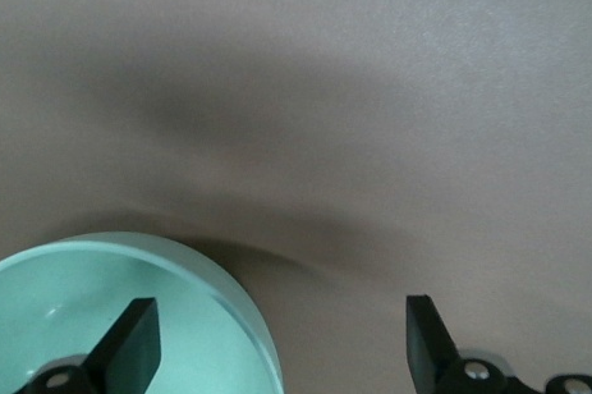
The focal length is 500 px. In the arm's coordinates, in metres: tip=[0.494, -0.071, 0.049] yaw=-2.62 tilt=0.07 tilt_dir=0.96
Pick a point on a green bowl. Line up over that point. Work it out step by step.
Green bowl: pixel (45, 333)
Spot straight below the gripper: (298, 247)
Gap right in the picture ~ -0.109 m
Gap up in the picture ~ -0.034 m
Picture right, in the arm's axes = (cos(yaw), sin(yaw)) = (cos(-2.62), sin(-2.62)) = (-0.867, -0.498)
Picture up, in the arm's axes = (-sin(yaw), cos(yaw)) = (0.498, -0.867)
Move = gap right * picture right + gap up * picture up = -0.109 * (-0.867, -0.498) + (-0.034) * (0.498, -0.867) = (0.078, 0.084) m
Goal = tip + move = (0.494, -0.071) + (0.078, 0.084) = (0.572, 0.013) m
Distance to move = sqrt(0.078**2 + 0.084**2) = 0.115 m
Lined up already (within 0.02 m)? 0.115 >= 0.02, so no
